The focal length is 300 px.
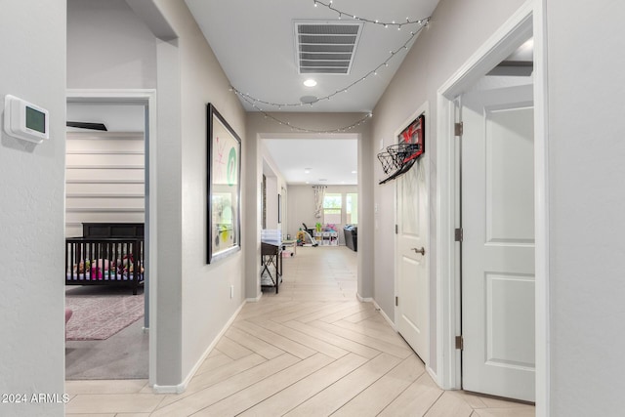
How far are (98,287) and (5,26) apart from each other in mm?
4763

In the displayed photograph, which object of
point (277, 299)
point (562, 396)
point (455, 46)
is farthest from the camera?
point (277, 299)

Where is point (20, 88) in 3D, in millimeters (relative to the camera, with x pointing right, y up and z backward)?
(-796, 328, -812)

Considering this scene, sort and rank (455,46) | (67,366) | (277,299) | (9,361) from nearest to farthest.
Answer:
(9,361) < (455,46) < (67,366) < (277,299)

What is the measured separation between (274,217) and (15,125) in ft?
28.4

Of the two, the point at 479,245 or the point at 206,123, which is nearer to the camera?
the point at 479,245

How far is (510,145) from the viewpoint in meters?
1.77

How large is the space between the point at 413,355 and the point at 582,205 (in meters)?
1.82

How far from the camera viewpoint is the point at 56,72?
929 millimetres

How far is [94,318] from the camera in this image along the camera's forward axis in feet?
10.4

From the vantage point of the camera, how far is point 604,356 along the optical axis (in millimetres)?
876

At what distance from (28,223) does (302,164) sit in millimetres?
7315

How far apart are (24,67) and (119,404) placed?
71.3 inches

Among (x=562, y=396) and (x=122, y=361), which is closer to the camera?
(x=562, y=396)

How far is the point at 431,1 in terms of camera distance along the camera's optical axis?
1907 millimetres

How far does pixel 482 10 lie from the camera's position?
1.46 metres

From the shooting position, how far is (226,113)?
2938 mm

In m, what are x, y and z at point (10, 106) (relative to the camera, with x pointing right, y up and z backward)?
(-0.79, 0.26, -0.77)

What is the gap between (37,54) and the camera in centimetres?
87

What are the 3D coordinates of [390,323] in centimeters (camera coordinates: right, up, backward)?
(78, -116, -300)

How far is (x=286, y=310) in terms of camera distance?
3.47 metres

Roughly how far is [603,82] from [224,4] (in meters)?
2.03

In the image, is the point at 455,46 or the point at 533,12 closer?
the point at 533,12
